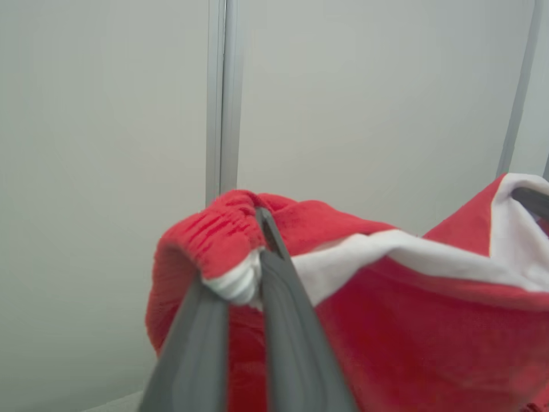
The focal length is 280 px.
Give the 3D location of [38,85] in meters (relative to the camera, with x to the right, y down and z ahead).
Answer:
(-0.352, -0.180, 0.379)

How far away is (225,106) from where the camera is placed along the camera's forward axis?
1.741 feet

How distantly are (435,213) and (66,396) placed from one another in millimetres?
1093

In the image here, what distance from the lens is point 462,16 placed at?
2.494 feet

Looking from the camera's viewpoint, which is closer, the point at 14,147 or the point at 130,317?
the point at 14,147

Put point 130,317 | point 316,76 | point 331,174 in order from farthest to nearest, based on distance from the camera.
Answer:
point 331,174
point 316,76
point 130,317

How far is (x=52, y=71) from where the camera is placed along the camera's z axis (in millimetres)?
383

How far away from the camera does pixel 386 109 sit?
28.59 inches

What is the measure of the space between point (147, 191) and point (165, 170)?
5.1 centimetres

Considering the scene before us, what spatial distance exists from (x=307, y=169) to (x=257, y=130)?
159 mm

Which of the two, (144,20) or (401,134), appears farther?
(401,134)

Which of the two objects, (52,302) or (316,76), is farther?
(316,76)

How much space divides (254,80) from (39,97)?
1.187 feet

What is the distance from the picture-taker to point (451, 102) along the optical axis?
32.92 inches

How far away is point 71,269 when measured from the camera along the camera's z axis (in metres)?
0.47

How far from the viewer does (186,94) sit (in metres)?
0.49

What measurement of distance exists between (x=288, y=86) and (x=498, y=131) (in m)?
0.85

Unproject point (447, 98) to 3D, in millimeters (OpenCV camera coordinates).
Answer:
(493, -307, 824)

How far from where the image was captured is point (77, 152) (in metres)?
0.43

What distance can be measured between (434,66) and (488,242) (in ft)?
2.50

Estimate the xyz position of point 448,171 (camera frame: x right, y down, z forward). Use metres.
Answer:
(0.549, -0.110, 0.923)

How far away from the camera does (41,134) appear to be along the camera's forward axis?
1.305 feet

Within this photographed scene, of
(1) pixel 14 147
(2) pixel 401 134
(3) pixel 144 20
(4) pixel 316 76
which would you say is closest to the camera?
(1) pixel 14 147
